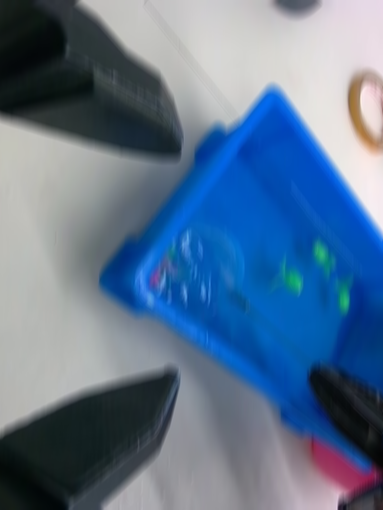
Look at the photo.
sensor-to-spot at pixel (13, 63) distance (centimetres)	5.6
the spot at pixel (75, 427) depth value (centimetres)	6.9
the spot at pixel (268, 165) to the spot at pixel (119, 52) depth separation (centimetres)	22.4
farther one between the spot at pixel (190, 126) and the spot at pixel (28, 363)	spot at pixel (190, 126)
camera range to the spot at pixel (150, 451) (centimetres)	7.1
